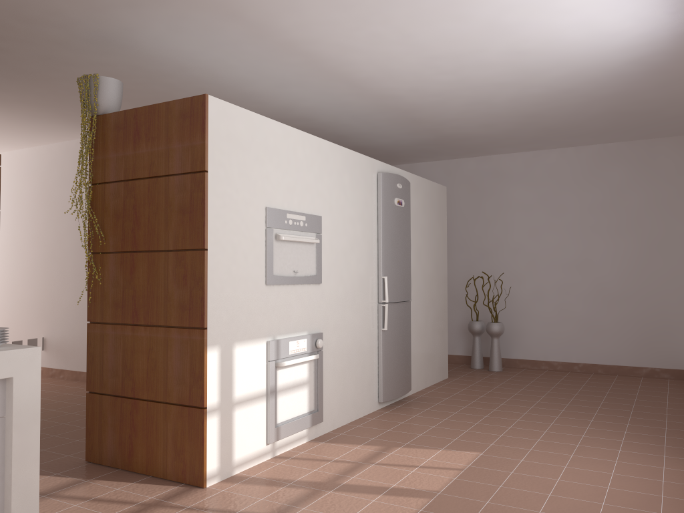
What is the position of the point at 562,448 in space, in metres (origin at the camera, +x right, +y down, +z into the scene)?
(1.36, 1.18, 3.64)

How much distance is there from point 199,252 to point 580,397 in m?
3.75

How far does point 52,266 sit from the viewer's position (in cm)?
632

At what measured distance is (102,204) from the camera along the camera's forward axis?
134 inches

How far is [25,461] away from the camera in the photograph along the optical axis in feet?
7.19

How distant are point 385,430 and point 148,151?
238cm

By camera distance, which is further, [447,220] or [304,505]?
[447,220]

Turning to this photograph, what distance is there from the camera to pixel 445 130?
19.2 ft

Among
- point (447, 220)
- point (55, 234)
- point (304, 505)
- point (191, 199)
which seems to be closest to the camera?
point (304, 505)

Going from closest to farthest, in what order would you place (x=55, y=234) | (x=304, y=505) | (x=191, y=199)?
(x=304, y=505) < (x=191, y=199) < (x=55, y=234)

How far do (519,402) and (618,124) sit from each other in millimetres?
2816

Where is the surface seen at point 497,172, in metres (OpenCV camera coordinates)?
(1.85, -1.00, 7.02)

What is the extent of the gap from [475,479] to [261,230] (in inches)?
70.3

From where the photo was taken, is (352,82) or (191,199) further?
(352,82)

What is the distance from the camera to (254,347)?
3.34 metres

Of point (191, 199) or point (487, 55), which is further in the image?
point (487, 55)

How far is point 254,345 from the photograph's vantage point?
335cm

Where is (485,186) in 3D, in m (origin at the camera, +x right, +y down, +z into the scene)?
(1.72, -0.84, 7.09)

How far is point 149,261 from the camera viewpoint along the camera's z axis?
3.20 meters

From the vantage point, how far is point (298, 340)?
370 cm

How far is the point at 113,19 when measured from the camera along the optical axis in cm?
330

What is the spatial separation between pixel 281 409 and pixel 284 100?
254cm

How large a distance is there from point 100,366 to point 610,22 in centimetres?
349
